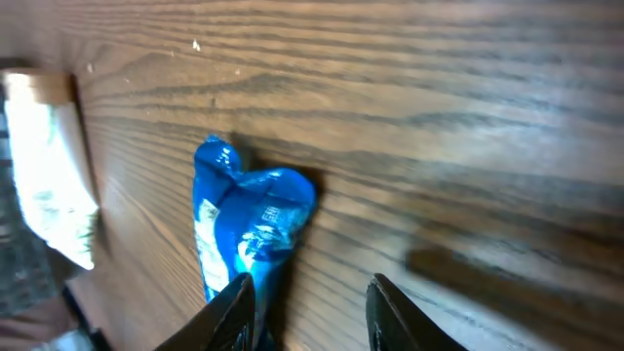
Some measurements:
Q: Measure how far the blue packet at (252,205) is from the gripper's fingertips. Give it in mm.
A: 38 mm
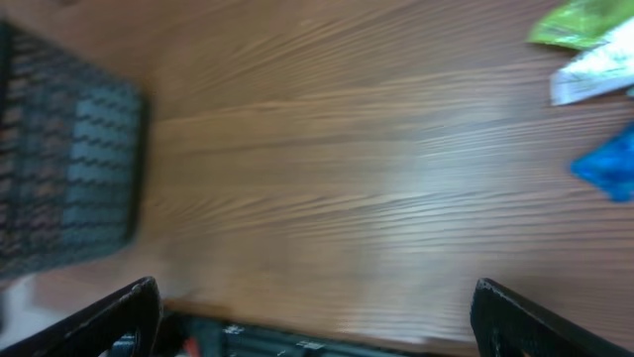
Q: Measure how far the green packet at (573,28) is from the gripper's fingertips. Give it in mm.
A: 445 mm
